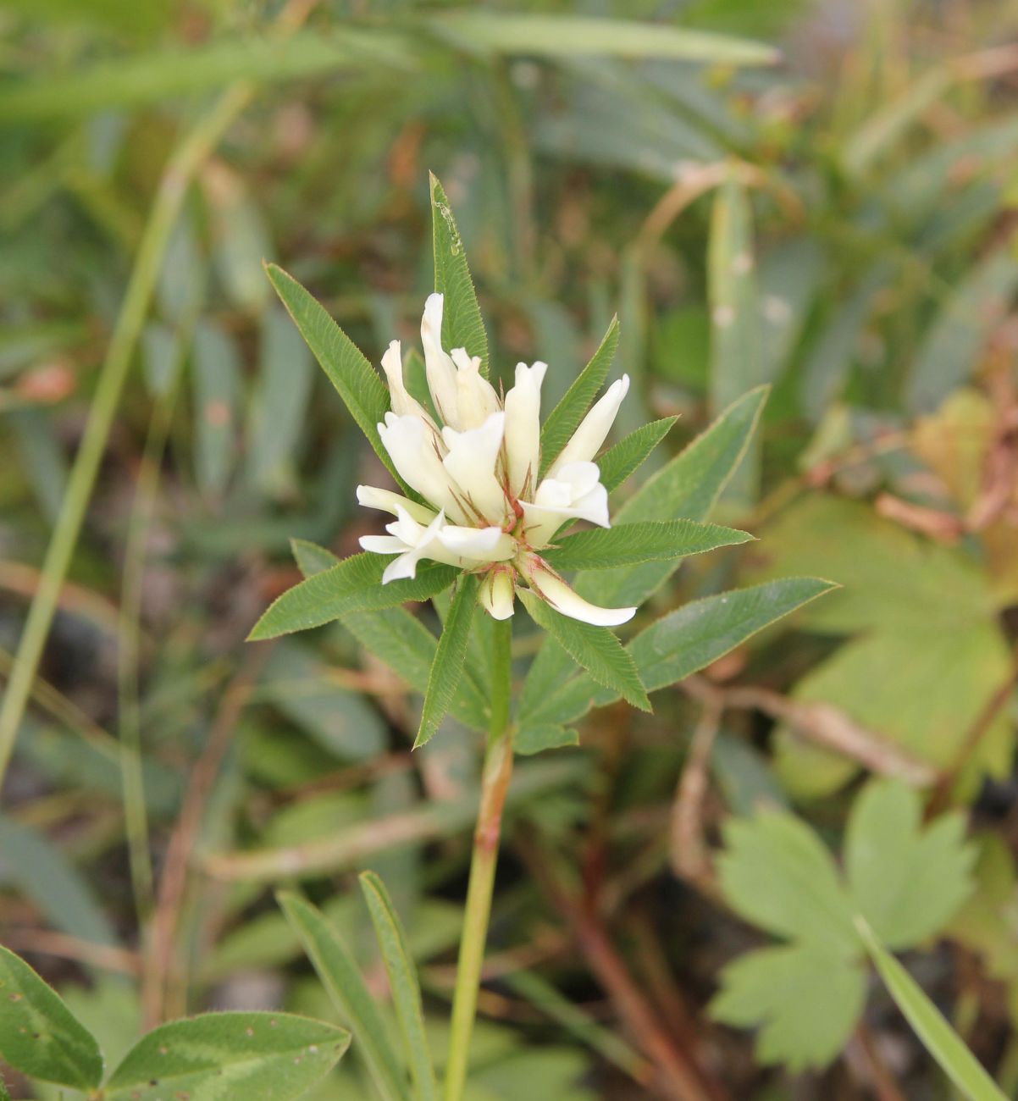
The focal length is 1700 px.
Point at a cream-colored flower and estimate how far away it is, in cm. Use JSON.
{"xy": [485, 479], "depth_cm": 17.5}
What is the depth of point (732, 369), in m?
0.31
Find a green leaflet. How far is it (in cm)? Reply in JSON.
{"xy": [653, 502], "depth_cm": 21.6}
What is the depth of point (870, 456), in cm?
31.8
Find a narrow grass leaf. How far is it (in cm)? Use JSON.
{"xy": [592, 39], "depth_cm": 32.5}
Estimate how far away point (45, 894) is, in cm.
33.8
